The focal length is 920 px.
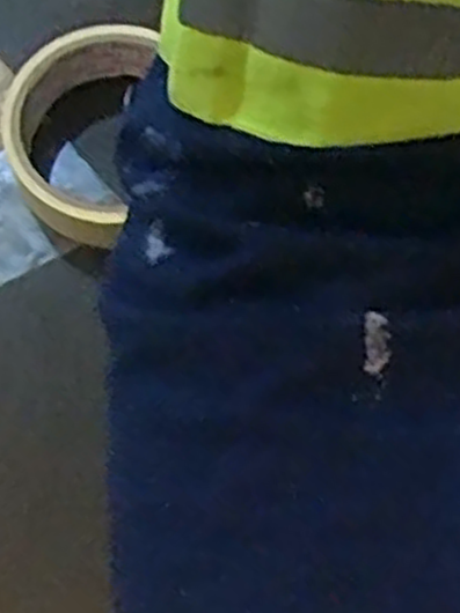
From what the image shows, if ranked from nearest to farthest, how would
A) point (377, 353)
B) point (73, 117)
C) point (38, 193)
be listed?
1. point (377, 353)
2. point (38, 193)
3. point (73, 117)

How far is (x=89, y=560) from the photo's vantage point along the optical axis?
0.35 meters

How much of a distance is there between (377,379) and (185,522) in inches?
1.89

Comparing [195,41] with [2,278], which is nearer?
[195,41]

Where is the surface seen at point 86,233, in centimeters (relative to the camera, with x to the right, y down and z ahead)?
(-5.7, -2.9, 36.1)

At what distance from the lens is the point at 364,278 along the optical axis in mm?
190

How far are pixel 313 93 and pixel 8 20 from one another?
0.929 feet

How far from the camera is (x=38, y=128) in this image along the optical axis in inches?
15.46

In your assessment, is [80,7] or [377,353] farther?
[80,7]

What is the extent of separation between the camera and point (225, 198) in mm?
195

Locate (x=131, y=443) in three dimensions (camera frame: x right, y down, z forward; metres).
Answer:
(-0.021, 0.029, 0.189)

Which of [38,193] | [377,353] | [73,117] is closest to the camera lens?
[377,353]

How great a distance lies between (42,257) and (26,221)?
0.056 ft

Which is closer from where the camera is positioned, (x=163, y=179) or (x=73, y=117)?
(x=163, y=179)

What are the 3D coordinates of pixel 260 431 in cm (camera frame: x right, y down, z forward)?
(0.6, 2.5, 18.3)

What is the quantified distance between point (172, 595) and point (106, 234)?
20.7 cm

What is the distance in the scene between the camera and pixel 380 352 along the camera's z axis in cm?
18.6

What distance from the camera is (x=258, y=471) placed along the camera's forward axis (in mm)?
181

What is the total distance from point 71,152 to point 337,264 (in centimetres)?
22.5

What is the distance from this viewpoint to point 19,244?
1.222 feet

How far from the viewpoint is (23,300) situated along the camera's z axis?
0.36 m

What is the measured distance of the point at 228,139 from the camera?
19.5 centimetres

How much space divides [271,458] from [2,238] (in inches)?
8.89
